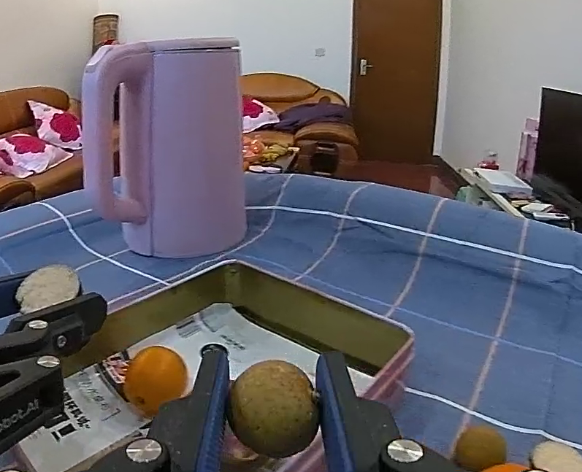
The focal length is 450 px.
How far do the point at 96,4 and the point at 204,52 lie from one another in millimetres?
4637

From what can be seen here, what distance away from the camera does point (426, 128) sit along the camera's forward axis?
4269 millimetres

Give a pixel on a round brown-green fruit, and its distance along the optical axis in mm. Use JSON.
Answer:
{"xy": [272, 418], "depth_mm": 98}

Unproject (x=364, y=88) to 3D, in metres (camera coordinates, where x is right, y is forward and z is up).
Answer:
(0.717, 4.161, 1.431)

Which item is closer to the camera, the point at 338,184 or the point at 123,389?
the point at 123,389

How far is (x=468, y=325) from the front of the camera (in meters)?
0.333

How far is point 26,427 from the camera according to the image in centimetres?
10.6

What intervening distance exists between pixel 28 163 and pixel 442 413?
250.2cm

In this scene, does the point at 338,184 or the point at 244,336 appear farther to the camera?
the point at 338,184

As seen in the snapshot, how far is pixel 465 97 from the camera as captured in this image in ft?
11.542

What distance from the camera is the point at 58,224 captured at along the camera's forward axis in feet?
1.457

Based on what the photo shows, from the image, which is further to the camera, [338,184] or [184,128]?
[338,184]

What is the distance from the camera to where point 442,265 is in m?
0.386

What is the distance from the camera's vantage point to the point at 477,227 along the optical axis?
39.1cm

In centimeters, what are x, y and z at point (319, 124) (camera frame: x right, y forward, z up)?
(22.6, 343.0, 87.2)

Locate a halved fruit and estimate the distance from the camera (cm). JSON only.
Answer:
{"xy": [50, 287], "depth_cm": 18.1}

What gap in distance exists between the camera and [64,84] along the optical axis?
363.2cm

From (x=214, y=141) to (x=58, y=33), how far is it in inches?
158.43

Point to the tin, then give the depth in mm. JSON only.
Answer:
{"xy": [374, 331], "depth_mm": 261}

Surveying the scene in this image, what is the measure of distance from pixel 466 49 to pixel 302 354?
12.562 ft

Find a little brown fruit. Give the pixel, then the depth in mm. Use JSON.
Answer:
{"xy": [480, 449], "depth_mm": 194}
